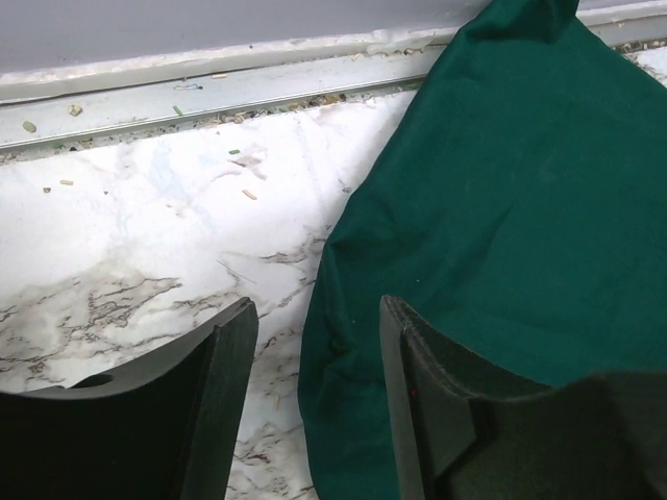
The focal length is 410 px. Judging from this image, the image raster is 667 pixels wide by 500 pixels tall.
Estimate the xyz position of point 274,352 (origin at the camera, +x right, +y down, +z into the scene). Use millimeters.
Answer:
(-30, 46, 195)

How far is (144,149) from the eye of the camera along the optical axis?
0.192m

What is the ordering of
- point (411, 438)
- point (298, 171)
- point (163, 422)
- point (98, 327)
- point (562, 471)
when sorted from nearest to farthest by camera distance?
1. point (562, 471)
2. point (163, 422)
3. point (411, 438)
4. point (98, 327)
5. point (298, 171)

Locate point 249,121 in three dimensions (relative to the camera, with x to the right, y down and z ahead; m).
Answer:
(-0.044, -0.068, 0.206)

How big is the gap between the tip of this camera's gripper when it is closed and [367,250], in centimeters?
5.9

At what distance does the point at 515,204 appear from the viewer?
229mm

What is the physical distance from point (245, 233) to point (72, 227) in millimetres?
76

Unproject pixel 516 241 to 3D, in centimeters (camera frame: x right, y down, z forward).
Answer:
(10.0, -0.8, 22.7)

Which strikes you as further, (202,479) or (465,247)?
(465,247)

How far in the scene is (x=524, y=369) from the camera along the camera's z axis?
0.219 metres

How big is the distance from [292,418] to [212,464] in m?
0.105

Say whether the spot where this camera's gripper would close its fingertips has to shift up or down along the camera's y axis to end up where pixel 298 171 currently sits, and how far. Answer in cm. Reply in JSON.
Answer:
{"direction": "up", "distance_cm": 6.1}

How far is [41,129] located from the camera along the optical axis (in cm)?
19.3

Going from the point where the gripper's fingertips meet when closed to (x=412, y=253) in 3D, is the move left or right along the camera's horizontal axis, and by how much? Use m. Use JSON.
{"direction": "right", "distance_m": 0.045}

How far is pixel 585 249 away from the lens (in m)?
0.238

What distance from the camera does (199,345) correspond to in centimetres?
9.5

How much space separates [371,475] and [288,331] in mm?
77

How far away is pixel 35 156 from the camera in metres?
0.191

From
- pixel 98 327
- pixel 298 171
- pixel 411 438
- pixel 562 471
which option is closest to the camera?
pixel 562 471

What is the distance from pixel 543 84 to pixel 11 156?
0.929 ft

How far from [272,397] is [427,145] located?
0.147 m

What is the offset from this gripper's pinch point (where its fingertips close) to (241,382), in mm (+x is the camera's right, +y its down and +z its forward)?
(-21, 19, -30)

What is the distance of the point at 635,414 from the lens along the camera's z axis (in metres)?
0.031

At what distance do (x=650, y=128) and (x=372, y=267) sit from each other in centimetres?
21.2

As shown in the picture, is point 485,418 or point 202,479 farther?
point 202,479

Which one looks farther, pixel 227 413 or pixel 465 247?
pixel 465 247

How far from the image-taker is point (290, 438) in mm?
191
